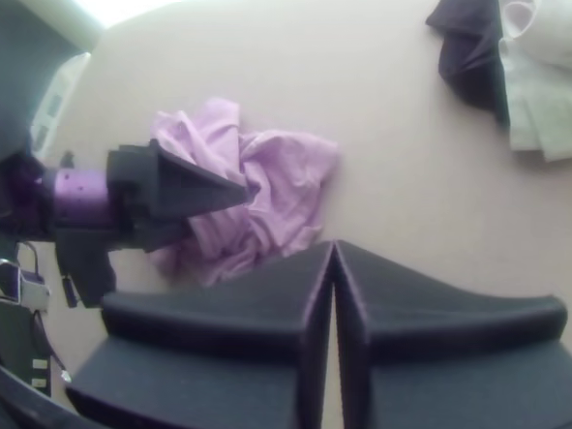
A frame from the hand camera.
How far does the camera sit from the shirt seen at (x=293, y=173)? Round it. 29 centimeters.
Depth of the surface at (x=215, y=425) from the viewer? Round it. 3 centimeters.
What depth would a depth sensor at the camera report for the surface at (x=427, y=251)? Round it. 25 centimeters.
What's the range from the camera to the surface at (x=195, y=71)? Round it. 45 centimeters.
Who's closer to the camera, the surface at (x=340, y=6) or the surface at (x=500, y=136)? The surface at (x=500, y=136).
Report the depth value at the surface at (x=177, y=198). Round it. 24 centimeters.
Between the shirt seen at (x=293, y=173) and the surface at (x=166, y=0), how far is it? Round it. 60 centimeters.
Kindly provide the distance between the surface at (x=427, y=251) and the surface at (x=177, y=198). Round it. 20 centimeters.
